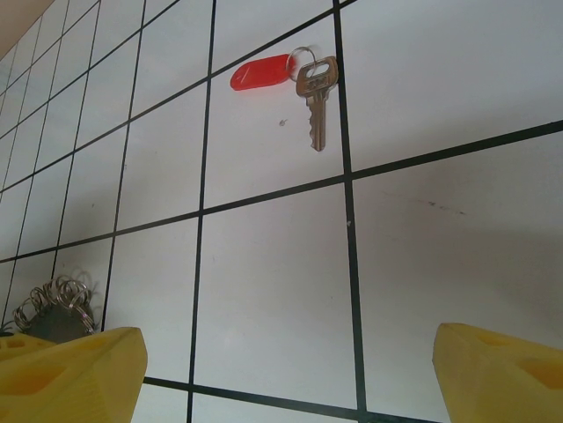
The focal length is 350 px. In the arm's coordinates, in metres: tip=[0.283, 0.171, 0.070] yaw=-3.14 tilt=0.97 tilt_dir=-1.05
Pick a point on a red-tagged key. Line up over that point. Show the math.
Red-tagged key: pixel (265, 72)
Spot straight below the gripper: (374, 339)
Offset right in the picture ~ -0.049 m
Offset up in the picture ~ 0.153 m
Picture right, in the arm's axes = (cos(yaw), sin(yaw)) = (cos(-3.14), sin(-3.14)) = (-1.000, -0.002)
Picture up, in the arm's axes = (-sin(yaw), cos(yaw)) = (0.002, -1.000)
Move = offset right * picture right + offset up * picture up = -0.049 * (-1.000, -0.002) + 0.153 * (0.002, -1.000) = (0.049, -0.153) m
New position = tip + move = (0.283, 0.171) + (0.049, -0.153) = (0.332, 0.018) m
Length of the move = sqrt(0.049**2 + (-0.153)**2) = 0.161 m
Lined up before moving (within 0.02 m)? 0.161 >= 0.02, so no
